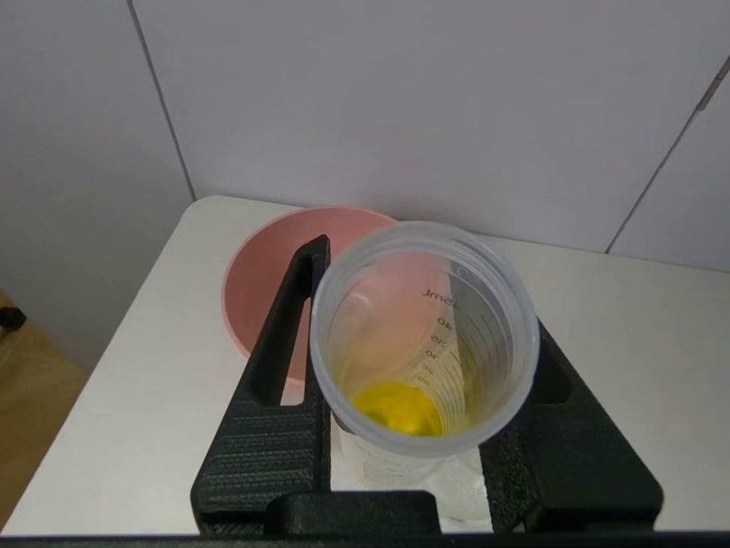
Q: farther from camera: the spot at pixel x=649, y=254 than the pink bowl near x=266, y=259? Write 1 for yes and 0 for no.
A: 1
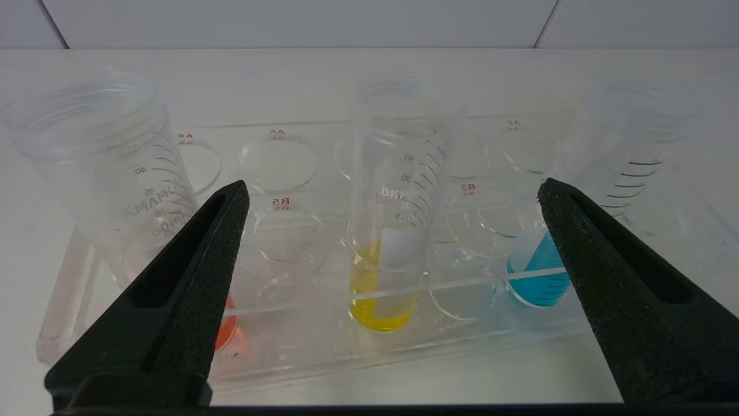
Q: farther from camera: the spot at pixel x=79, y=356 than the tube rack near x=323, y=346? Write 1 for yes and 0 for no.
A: 0
